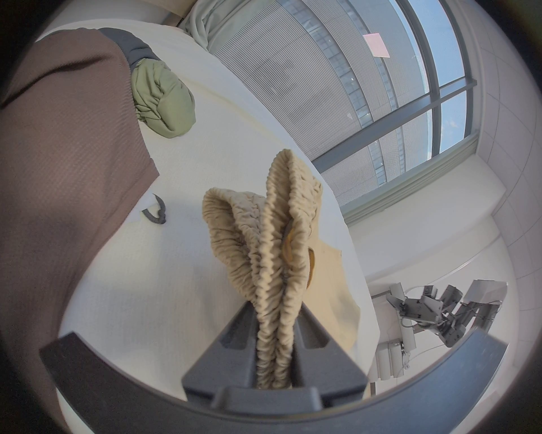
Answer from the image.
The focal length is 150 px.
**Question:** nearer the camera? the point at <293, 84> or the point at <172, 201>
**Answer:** The point at <172, 201> sits closer.

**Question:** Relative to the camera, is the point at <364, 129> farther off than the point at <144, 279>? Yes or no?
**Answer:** yes

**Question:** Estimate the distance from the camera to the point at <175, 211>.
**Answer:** 12.0 cm from the camera.

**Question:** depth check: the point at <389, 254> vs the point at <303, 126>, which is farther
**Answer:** That would be the point at <389, 254>.

